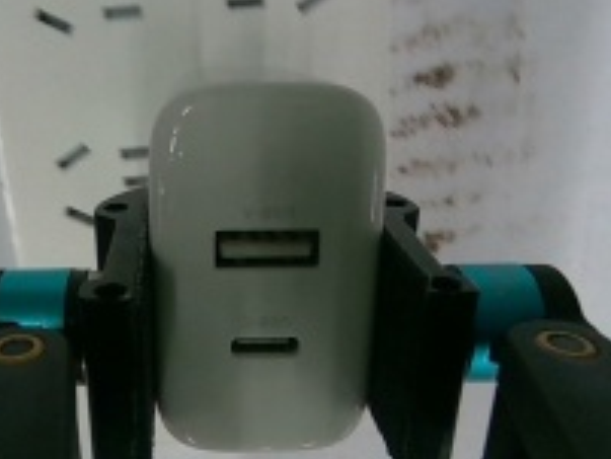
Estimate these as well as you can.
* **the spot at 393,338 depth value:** 9.4 cm
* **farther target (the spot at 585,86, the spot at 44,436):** the spot at 585,86
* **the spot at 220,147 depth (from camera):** 8.9 cm
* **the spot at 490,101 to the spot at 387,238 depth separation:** 8.5 cm
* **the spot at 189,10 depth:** 13.4 cm
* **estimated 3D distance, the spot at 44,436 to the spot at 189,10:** 10.0 cm
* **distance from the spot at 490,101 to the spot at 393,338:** 10.9 cm
